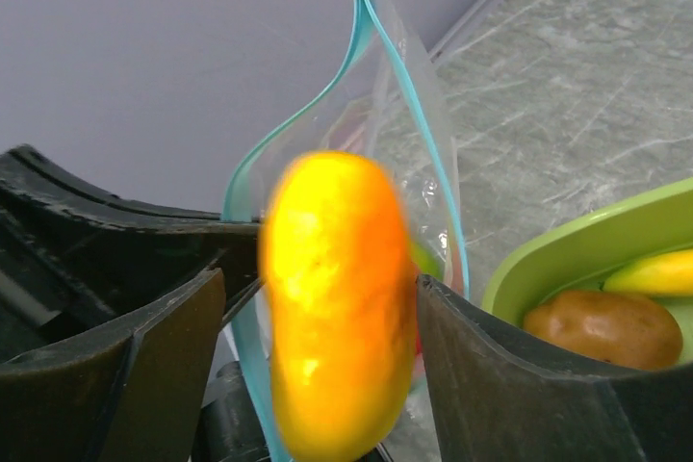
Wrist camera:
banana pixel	(678, 271)
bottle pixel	Not in this picture
